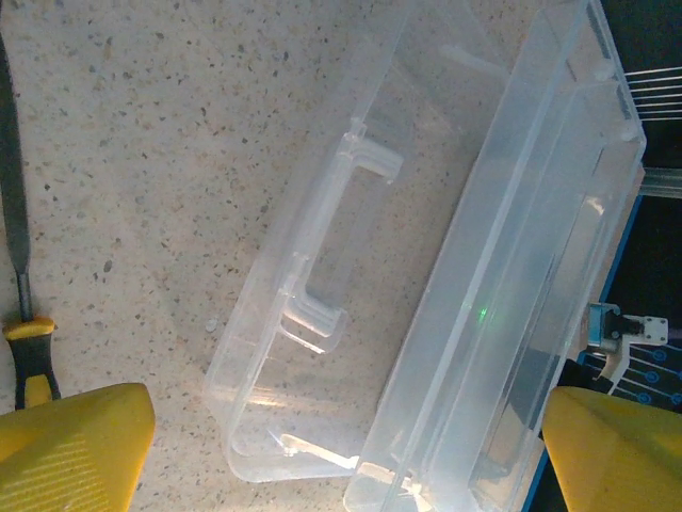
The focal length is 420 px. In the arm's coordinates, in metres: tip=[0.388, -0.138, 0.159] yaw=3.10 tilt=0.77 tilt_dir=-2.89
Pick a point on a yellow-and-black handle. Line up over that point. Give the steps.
Yellow-and-black handle: pixel (27, 363)
Going straight down, the gripper lands at: (139, 266)
Error right in the picture ≈ -0.050 m
Error up in the picture ≈ -0.029 m
Picture right, in the arm's axes = (cos(yaw), sin(yaw)) = (cos(3.10), sin(3.10)) = (-0.999, 0.042)
Picture up, in the arm's axes = (-sin(yaw), cos(yaw)) = (-0.042, -0.999)
Move = error right · picture right + error up · picture up = -0.050 · (-0.999, 0.042) + (-0.029) · (-0.042, -0.999) = (0.051, 0.027) m
Goal = tip + move = (0.388, -0.138) + (0.051, 0.027) = (0.439, -0.111) m
Length of the move = √(0.051² + 0.027²) = 0.058 m
Already lined up (within 0.02 m)? 0.058 ≥ 0.02, so no
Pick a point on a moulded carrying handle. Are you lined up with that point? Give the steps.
Moulded carrying handle: pixel (321, 268)
Going straight down, the gripper lands at: (139, 266)
Error right in the picture ≈ 0.110 m
Error up in the picture ≈ -0.022 m
Picture right, in the arm's axes = (cos(yaw), sin(yaw)) = (cos(3.10), sin(3.10)) = (-0.999, 0.042)
Picture up, in the arm's axes = (-sin(yaw), cos(yaw)) = (-0.042, -0.999)
Move = error right · picture right + error up · picture up = 0.110 · (-0.999, 0.042) + (-0.022) · (-0.042, -0.999) = (-0.109, 0.027) m
Goal = tip + move = (0.388, -0.138) + (-0.109, 0.027) = (0.279, -0.111) m
Length of the move = √((-0.109)² + 0.027²) = 0.112 m
Lined up (within 0.02 m)? 0.112 ≥ 0.02, so no
